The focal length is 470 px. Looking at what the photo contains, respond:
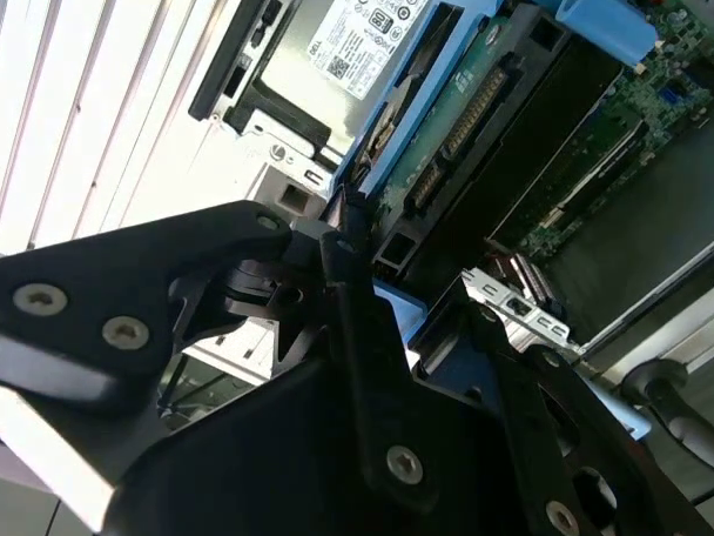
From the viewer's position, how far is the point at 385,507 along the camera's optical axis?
63 mm

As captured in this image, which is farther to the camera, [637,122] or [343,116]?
[637,122]

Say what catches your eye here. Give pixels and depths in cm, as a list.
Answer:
- disk (482, 115): 11.1 cm

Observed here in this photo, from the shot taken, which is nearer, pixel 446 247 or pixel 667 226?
pixel 446 247

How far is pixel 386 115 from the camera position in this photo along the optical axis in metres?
0.181

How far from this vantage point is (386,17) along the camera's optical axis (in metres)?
0.257

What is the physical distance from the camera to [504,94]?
0.108 meters

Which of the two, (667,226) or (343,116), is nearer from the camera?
(343,116)

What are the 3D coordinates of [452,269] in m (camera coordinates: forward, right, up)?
(0.130, 0.027, 0.000)

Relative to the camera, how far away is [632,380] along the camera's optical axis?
60.5 cm

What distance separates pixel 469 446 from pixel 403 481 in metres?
0.022

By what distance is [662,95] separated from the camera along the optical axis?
0.401 m

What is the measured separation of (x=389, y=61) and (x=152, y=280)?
23.1cm

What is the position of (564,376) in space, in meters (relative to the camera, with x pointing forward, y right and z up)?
(0.115, 0.052, -0.027)

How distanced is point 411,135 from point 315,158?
0.521 ft

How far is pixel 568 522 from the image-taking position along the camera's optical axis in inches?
2.71

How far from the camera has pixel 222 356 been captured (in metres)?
0.614

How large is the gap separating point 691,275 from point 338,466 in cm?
35.2
